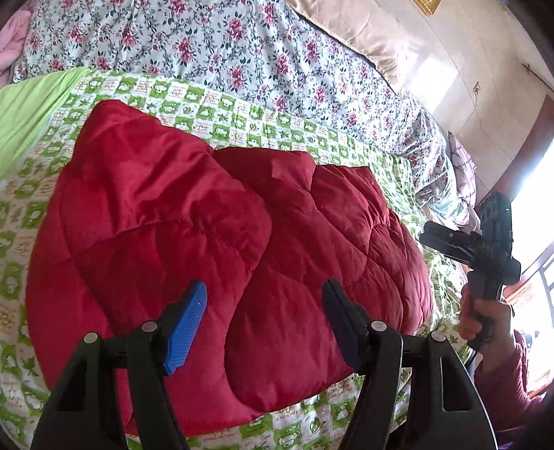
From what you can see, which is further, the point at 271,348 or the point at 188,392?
the point at 271,348

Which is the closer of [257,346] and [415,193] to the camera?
[257,346]

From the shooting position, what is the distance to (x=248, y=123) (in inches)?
18.25

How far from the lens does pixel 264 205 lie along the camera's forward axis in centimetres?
20.6

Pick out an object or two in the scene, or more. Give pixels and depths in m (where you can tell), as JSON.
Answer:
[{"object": "green-and-white checked blanket", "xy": [260, 124], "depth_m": 0.483}, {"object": "tan pillow", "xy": [349, 26]}, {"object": "floral sheet", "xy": [211, 40]}, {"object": "folded red quilted jacket", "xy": [218, 249], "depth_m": 0.154}]

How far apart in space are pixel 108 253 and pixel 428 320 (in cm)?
47.4

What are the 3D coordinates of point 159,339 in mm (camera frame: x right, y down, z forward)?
(-41, 41, 62)

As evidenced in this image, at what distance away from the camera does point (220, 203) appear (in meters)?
0.176

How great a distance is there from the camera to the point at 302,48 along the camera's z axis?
399 millimetres

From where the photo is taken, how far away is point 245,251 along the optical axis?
164mm

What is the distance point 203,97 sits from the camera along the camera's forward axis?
0.407 m

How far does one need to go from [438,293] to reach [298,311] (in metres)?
0.458

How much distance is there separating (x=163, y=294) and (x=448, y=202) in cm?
126.7

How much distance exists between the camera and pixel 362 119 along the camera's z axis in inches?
24.55

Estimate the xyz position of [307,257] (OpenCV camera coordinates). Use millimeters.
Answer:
(26, 27, 183)

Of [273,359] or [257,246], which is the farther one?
[257,246]

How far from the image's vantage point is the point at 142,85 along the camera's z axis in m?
0.327

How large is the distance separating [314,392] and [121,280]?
0.547 feet
